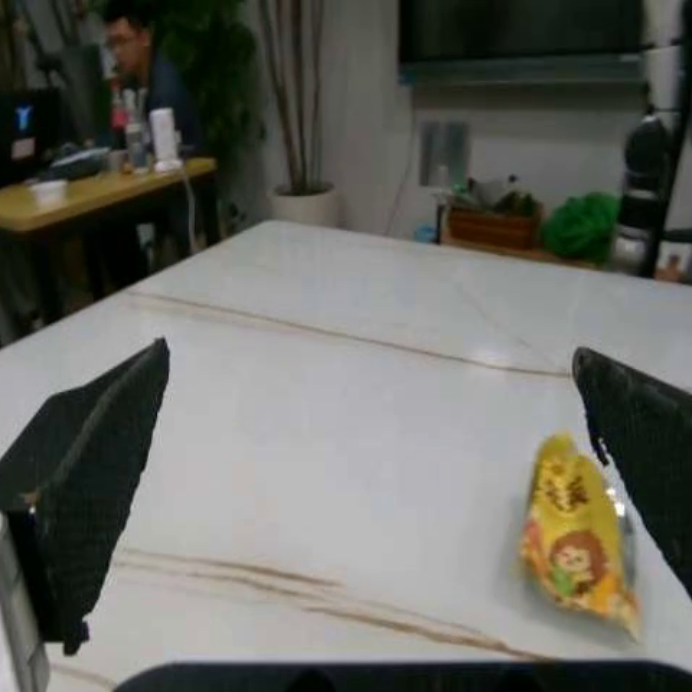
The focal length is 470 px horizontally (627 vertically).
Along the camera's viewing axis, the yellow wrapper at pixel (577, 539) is 29.7 cm out.
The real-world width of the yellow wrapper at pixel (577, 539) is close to 6.3 cm.
